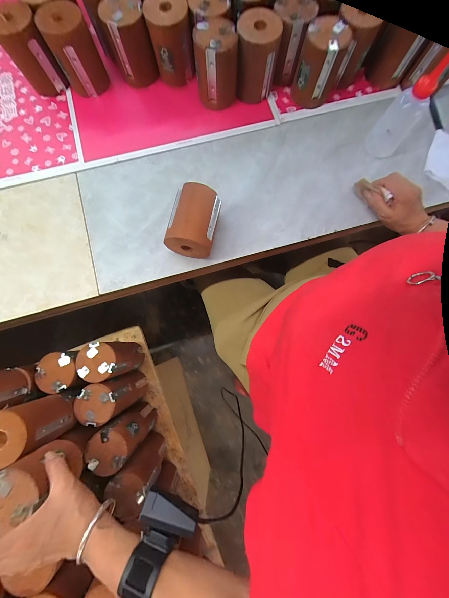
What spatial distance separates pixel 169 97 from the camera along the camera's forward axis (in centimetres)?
47.2

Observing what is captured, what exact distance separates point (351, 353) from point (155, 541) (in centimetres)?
30.6

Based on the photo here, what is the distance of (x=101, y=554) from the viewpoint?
0.794 ft

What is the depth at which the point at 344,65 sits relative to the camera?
0.452 m

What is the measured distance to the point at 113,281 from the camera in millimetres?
414

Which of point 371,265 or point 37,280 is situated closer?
point 371,265

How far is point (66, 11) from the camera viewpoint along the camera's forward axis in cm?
39.0

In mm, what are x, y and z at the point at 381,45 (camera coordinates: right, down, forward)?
(314, -507, 445)

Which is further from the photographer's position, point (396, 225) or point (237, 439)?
point (237, 439)

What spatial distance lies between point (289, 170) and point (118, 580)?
0.659 metres

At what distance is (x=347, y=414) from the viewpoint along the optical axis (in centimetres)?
17.3

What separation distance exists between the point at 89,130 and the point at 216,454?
122.1 cm

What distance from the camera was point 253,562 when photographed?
0.208m

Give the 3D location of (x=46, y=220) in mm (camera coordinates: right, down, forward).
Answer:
(-345, -153, 432)

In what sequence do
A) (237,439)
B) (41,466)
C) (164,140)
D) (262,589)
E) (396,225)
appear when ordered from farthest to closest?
(237,439) → (164,140) → (396,225) → (41,466) → (262,589)

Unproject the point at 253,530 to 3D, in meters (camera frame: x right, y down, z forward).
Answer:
(0.029, 0.230, 0.221)

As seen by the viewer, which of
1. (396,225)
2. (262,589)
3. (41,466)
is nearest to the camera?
(262,589)

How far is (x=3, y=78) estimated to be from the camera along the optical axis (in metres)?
0.487

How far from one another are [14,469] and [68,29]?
0.690 metres

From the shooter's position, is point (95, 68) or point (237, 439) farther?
point (237, 439)

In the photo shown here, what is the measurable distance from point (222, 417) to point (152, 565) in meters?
0.878

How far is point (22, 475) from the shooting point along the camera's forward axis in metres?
0.273

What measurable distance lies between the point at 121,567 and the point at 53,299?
15.19 inches
